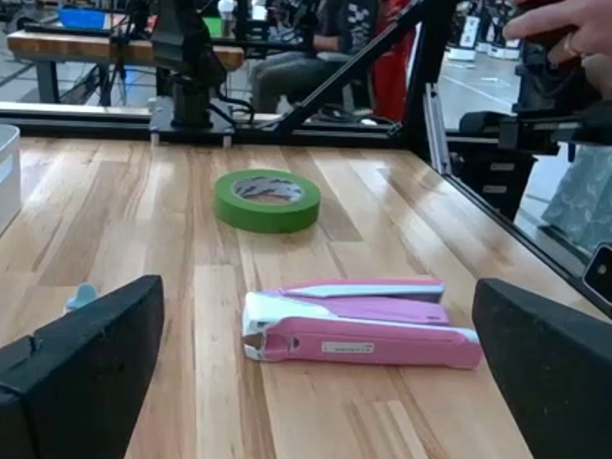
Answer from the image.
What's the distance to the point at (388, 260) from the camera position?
19 inches
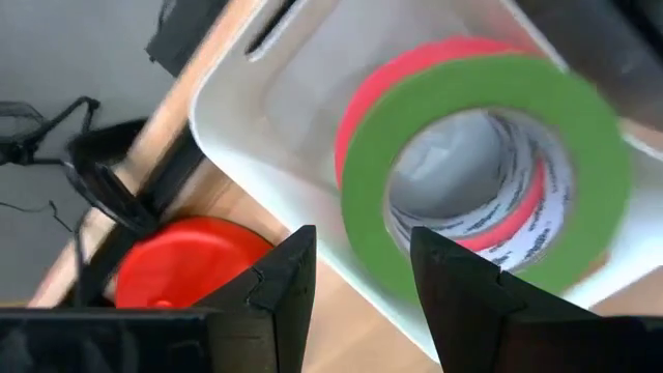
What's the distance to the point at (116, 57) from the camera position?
44 inches
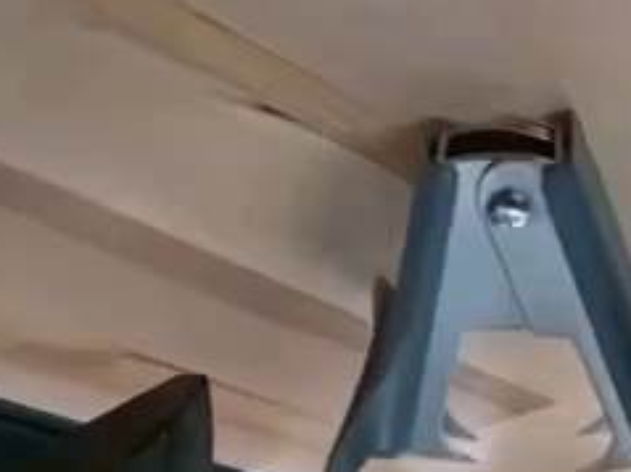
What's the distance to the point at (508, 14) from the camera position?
4 inches
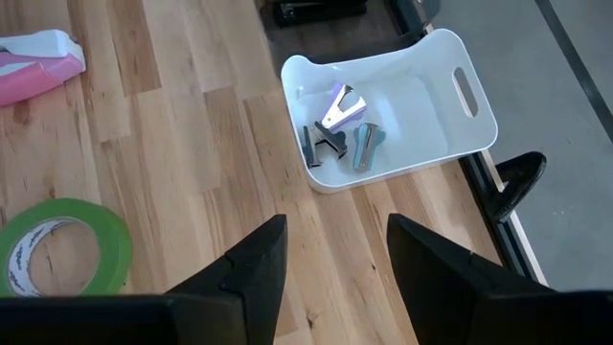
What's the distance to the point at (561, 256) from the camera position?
50 inches
